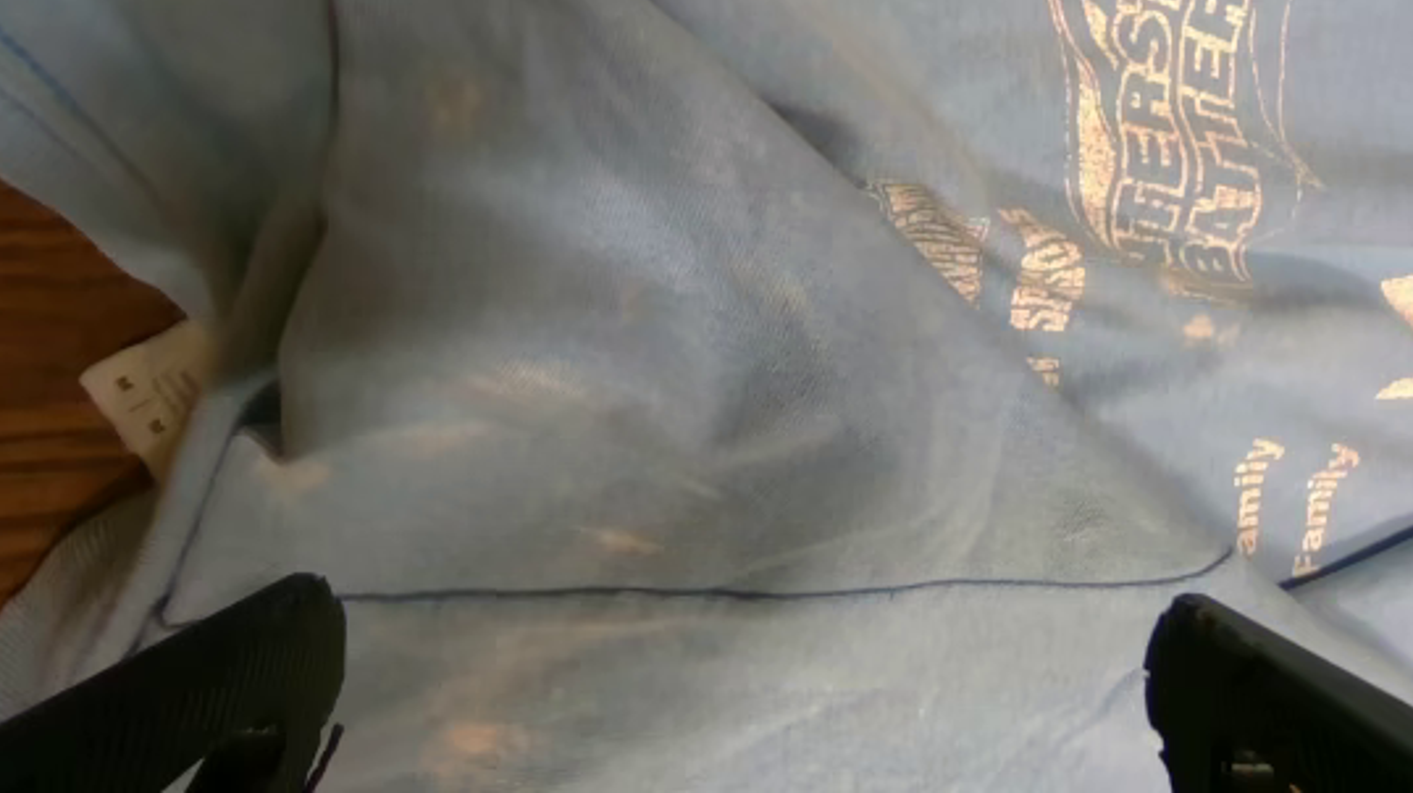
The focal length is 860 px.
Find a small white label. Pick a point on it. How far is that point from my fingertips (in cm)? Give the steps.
Where the fingertips would meet: at (743, 624), depth: about 9.5 cm
Small white label: at (145, 382), depth: about 14.2 cm
Forward = object depth - fingertip depth = 14.2 - 9.5 = 4.7 cm
Right of the fingertips: about -10.1 cm
Down from the fingertips: about -2.4 cm
Total distance = sqrt(forward^2 + right^2 + down^2) = sqrt(4.7^2 + (-10.1)^2 + (-2.4)^2) = 11.4 cm
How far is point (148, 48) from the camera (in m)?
0.131
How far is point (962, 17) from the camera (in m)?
0.161
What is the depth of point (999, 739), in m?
0.203
